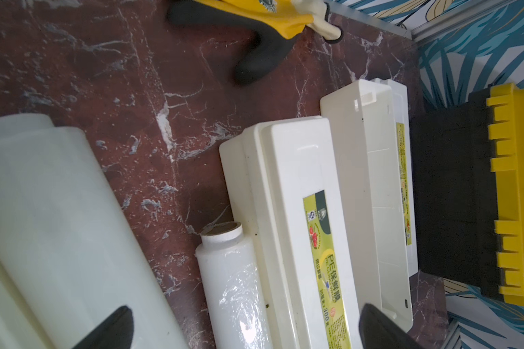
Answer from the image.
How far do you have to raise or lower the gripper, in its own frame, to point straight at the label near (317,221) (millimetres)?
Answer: 31 millimetres down.
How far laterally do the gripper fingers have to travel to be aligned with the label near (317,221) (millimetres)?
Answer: 65 millimetres to the right.
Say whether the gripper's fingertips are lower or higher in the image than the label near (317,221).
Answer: Lower.
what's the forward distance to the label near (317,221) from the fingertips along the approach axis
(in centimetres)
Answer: ~10.6 centimetres.
